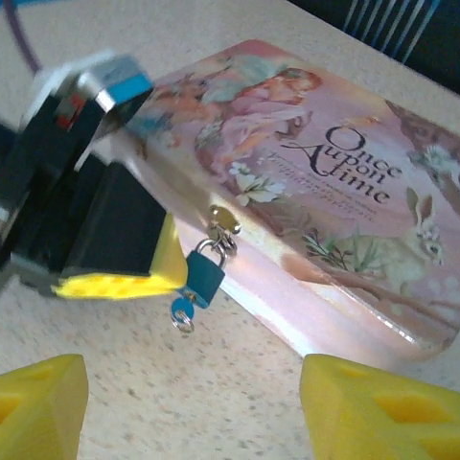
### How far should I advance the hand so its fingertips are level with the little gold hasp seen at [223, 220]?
Approximately 13.1cm

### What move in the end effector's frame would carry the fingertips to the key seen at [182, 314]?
Left: 0.5cm; down: 5.3cm; forward: 9.0cm

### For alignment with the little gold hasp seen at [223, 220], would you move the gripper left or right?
Right

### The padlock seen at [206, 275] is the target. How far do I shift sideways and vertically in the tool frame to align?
Right: 0.8cm; down: 4.1cm

